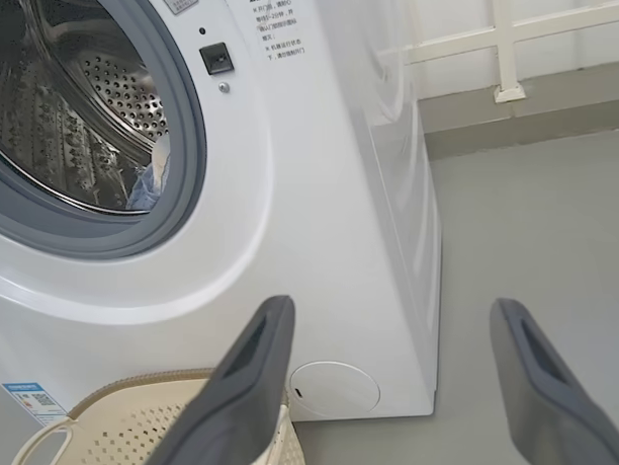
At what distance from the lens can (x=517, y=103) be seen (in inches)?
43.48

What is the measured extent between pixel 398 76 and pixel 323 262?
0.825 feet

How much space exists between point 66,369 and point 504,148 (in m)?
0.944

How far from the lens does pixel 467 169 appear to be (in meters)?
1.086

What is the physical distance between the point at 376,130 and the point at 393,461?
38.0 cm

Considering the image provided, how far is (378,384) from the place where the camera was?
1.862 feet

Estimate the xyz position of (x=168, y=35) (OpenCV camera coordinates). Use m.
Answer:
(-0.112, -0.157, 0.413)

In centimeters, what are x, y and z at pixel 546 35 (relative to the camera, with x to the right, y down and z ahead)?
(53.5, -44.5, 105.8)

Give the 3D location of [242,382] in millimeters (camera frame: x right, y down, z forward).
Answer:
(-11, 24, 82)

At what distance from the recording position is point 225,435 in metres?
0.073

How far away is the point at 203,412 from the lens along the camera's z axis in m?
0.077

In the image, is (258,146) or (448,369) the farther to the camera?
(448,369)

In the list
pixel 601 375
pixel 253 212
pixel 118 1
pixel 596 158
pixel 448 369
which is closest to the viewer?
pixel 118 1

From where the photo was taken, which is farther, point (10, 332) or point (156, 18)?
point (10, 332)

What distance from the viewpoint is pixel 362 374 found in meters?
0.562

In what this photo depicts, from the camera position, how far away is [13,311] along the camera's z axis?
630 millimetres

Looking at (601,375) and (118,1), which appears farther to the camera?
(601,375)

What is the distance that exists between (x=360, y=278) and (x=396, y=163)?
0.134 meters

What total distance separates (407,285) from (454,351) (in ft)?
0.702

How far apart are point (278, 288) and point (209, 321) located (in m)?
0.103

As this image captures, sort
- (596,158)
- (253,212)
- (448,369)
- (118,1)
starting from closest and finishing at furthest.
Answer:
(118,1) < (253,212) < (448,369) < (596,158)

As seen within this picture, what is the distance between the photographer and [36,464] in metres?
0.812

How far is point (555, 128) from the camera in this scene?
1.040 m
